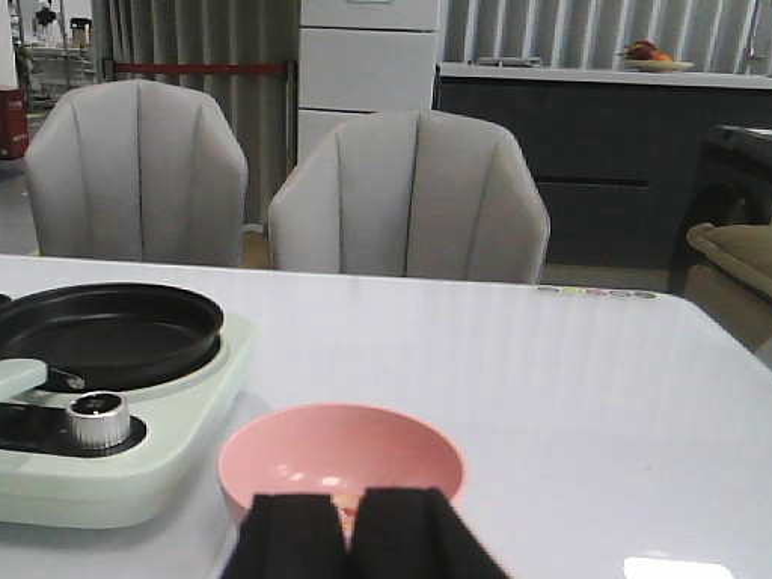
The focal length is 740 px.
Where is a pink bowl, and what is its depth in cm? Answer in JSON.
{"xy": [344, 450], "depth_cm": 44.2}
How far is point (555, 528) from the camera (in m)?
0.447
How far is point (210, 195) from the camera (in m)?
1.715
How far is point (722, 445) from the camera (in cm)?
55.1
